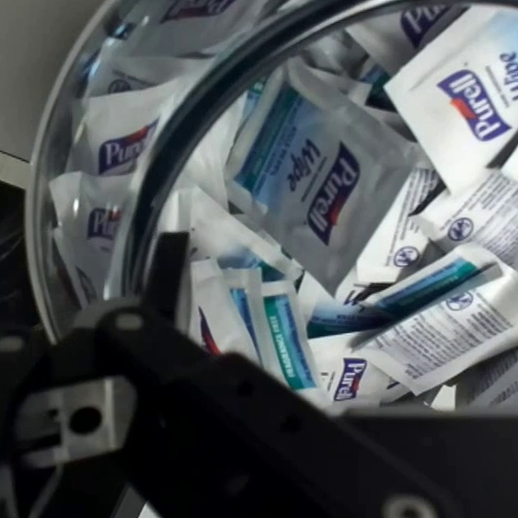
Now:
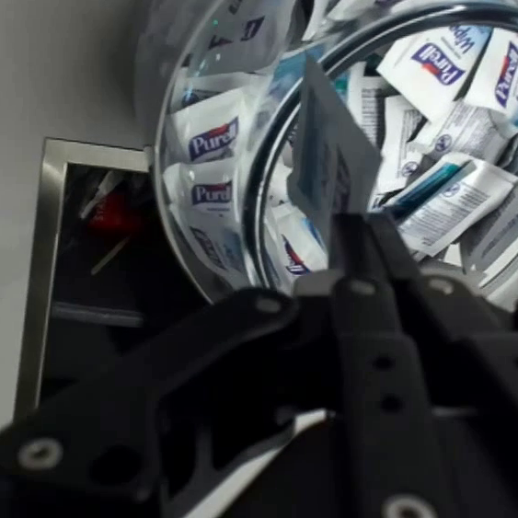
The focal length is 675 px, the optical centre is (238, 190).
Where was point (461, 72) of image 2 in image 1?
[505, 126]
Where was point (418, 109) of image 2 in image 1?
[434, 169]
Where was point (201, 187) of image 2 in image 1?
[100, 212]
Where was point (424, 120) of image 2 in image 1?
[440, 187]
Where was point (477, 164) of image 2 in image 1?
[504, 270]
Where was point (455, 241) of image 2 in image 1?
[452, 381]
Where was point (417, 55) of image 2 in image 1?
[446, 83]
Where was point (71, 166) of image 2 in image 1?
out of view
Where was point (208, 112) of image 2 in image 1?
[132, 109]
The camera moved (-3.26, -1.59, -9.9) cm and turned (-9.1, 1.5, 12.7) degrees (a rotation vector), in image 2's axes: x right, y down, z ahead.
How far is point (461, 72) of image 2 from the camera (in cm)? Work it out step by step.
Match in image 1: (505, 126)
Lens distortion: small
Without the rotation = (505, 126) rotated by (9.1, -1.5, -12.7) degrees = (461, -40)
Parallax in y = -40 - 72 = -112 px
Pixels from centre = -40 - 190 = -230 px
Depth = (focal length * move down - pixels from centre * move ahead) / parallax = (675 * (-1.59) - (-230) * (-9.9)) / (-112) = (-1073.25 - 2277) / (-112) = -3350.25 / (-112) = 29.9 cm
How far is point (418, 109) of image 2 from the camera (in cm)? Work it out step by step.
Match in image 1: (434, 169)
Lens distortion: small
Without the rotation = (434, 169) rotated by (9.1, -1.5, -12.7) degrees = (398, 20)
Parallax in y = 20 - 109 = -89 px
Pixels from centre = 20 - 190 = -170 px
Depth = (focal length * move down - pixels from centre * move ahead) / parallax = (675 * (-1.59) - (-170) * (-9.9)) / (-89) = (-1073.25 - 1683) / (-89) = -2756.25 / (-89) = 31.0 cm
